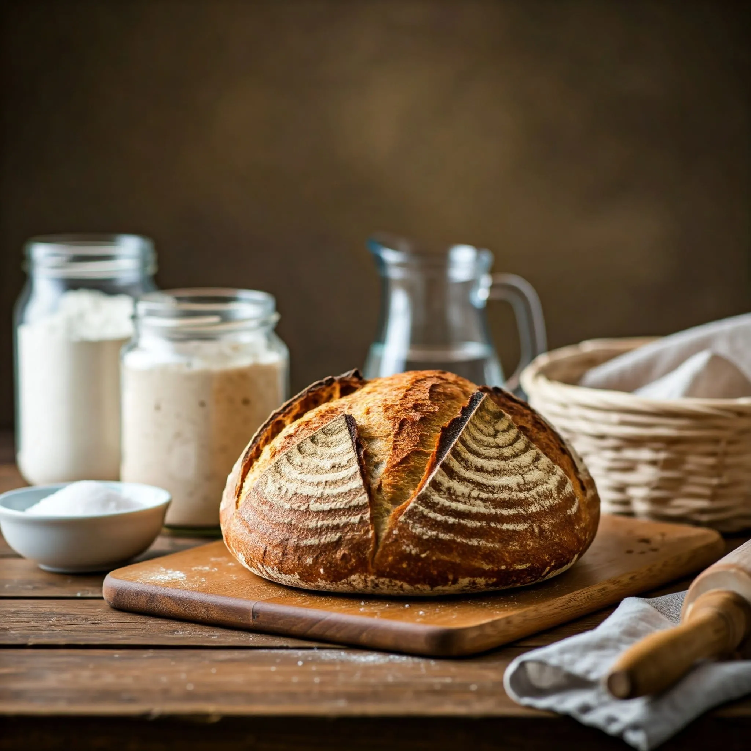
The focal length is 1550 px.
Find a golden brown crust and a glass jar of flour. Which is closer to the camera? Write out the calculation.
Golden brown crust: at (407, 491), depth ≈ 90.9 cm
Glass jar of flour: at (74, 351), depth ≈ 116.5 cm
Depths: 90.9 < 116.5
Answer: golden brown crust
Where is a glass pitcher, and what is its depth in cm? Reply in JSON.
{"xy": [447, 312], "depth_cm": 120.0}
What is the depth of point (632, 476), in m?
1.07
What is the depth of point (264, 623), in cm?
88.4
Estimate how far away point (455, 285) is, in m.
1.20
